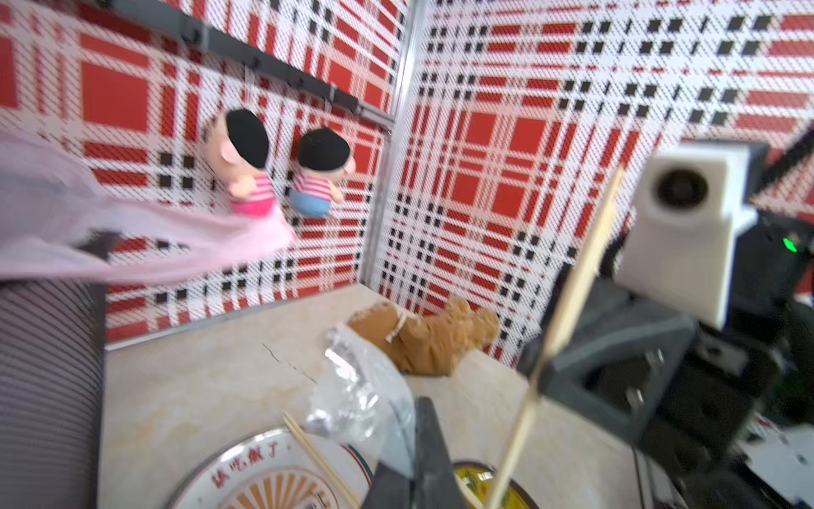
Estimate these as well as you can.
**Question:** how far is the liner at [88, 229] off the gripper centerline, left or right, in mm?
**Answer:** Best guess: 197 mm left.

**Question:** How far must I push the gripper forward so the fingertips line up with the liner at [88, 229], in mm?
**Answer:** 99 mm ahead.

